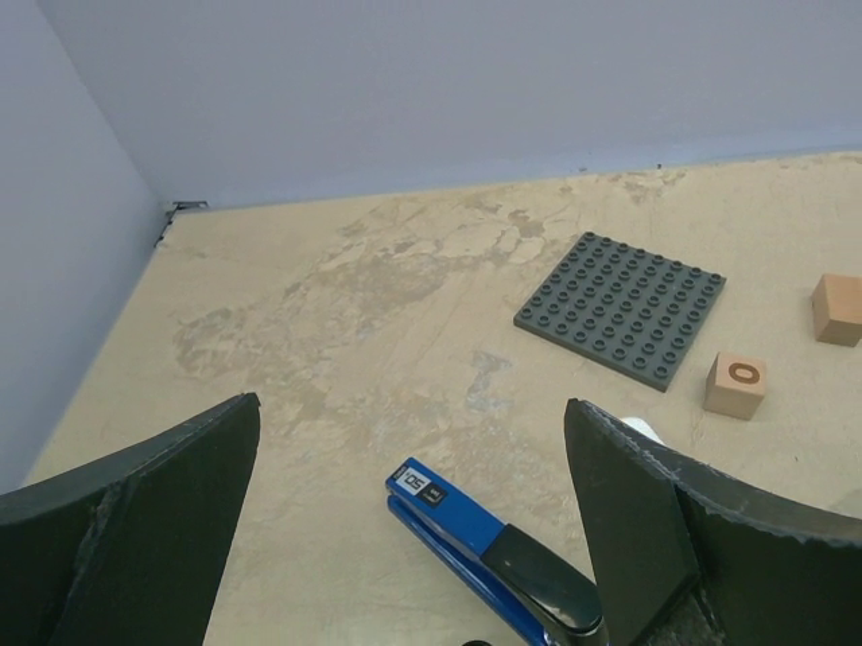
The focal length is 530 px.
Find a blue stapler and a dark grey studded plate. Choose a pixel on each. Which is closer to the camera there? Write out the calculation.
Blue stapler: at (536, 592), depth: about 24.6 cm
Dark grey studded plate: at (617, 303), depth: about 42.5 cm
Compare the depths: 24.6 < 42.5
Answer: blue stapler
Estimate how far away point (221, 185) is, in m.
0.627
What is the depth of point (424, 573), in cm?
31.3
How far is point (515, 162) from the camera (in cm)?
59.2
